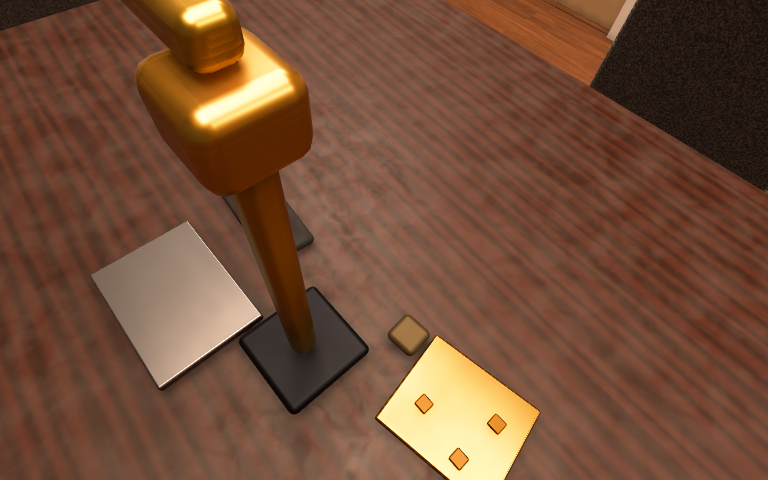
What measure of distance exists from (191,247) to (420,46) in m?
0.581

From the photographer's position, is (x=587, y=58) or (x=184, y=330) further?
(x=587, y=58)

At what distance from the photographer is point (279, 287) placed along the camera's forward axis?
1.041 feet

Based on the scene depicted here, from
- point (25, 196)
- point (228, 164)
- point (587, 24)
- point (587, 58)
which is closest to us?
point (228, 164)

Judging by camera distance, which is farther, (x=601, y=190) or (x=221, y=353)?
(x=601, y=190)

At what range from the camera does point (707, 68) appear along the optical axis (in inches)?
32.35

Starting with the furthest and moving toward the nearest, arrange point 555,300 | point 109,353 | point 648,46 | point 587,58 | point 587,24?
1. point 587,24
2. point 587,58
3. point 648,46
4. point 555,300
5. point 109,353

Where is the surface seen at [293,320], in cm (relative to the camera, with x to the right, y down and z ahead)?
(-8.2, 7.3, 37.5)

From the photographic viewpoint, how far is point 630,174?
26.25 inches

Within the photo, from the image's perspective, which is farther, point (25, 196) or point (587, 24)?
point (587, 24)

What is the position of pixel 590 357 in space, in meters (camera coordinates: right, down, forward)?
(0.248, 0.141, 0.499)

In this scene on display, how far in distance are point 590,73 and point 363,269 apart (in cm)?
204.1

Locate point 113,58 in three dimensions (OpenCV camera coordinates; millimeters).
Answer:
(-485, -325, 746)

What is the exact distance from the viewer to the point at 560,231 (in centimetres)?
59.7

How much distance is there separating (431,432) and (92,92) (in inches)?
29.37

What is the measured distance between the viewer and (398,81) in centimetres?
75.9

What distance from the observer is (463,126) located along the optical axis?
704mm

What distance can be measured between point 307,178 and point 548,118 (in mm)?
433

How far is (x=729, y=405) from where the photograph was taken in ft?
1.568

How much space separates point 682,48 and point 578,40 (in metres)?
1.598

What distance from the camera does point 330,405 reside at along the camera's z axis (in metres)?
0.453

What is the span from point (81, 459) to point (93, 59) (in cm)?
66.8

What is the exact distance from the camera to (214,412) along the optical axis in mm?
442
